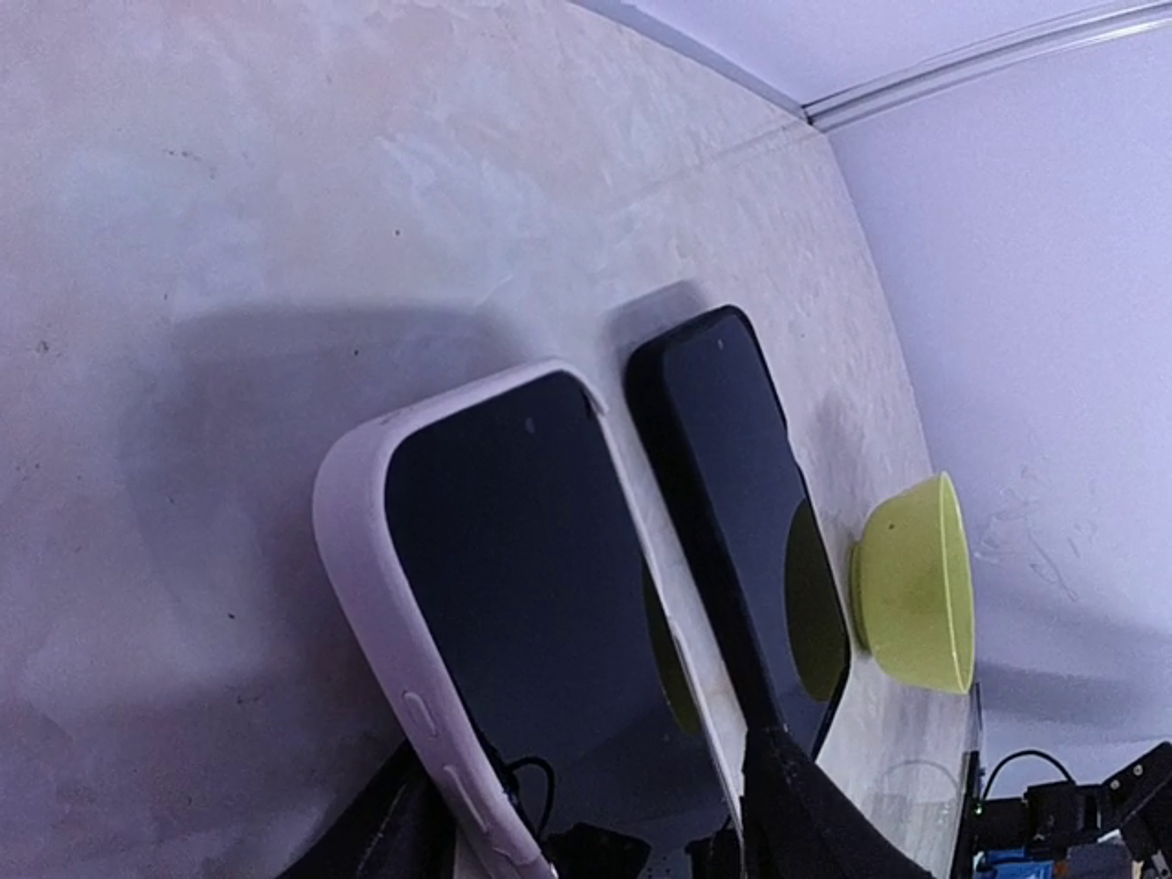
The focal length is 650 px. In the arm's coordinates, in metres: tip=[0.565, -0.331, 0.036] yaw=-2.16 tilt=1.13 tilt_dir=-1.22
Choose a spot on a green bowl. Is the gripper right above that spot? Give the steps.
Green bowl: pixel (912, 608)
Going straight down, the gripper lands at: (596, 760)
Gap right in the image ≈ 0.211 m
Gap up in the image ≈ 0.032 m
Image right, in the arm's axes = (cos(yaw), sin(yaw)) = (cos(-2.16), sin(-2.16)) = (-0.556, -0.831)
Image up, in the arm's axes = (-sin(yaw), cos(yaw)) = (0.831, -0.556)
Move = gap right * image right + gap up * image up = 0.211 * (-0.556, -0.831) + 0.032 * (0.831, -0.556) = (-0.091, -0.193) m
Goal = tip + move = (0.565, -0.331) + (-0.091, -0.193) = (0.474, -0.524) m
Length of the move = sqrt((-0.091)^2 + (-0.193)^2) = 0.213 m
Lined up (within 0.02 m)? 0.213 >= 0.02, so no
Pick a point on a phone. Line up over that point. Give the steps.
Phone: pixel (705, 407)
Going straight down, the gripper lands at: (596, 760)
Gap right in the image ≈ 0.065 m
Gap up in the image ≈ 0.084 m
Image right, in the arm's axes = (cos(yaw), sin(yaw)) = (cos(-2.16), sin(-2.16)) = (-0.556, -0.831)
Image up, in the arm's axes = (-sin(yaw), cos(yaw)) = (0.831, -0.556)
Move = gap right * image right + gap up * image up = 0.065 * (-0.556, -0.831) + 0.084 * (0.831, -0.556) = (0.034, -0.101) m
Goal = tip + move = (0.565, -0.331) + (0.034, -0.101) = (0.599, -0.432) m
Length of the move = sqrt(0.034^2 + (-0.101)^2) = 0.107 m
Already lined up (within 0.02 m)? 0.107 >= 0.02, so no
